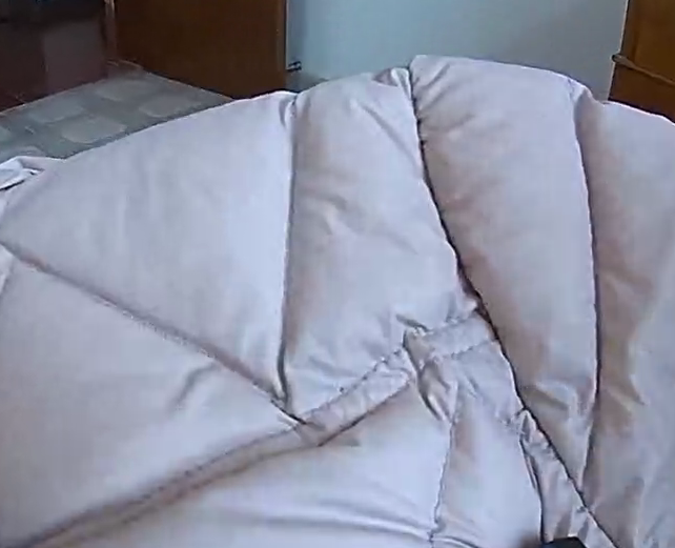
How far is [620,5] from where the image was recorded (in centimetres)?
133.3

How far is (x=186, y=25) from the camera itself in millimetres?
2290

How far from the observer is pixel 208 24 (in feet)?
7.226

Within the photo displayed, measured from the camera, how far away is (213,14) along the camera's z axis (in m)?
2.160

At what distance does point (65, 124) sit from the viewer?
6.826 feet

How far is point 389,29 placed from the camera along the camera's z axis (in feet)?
6.038

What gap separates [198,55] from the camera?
2.322 metres

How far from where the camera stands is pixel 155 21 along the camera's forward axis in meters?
2.421
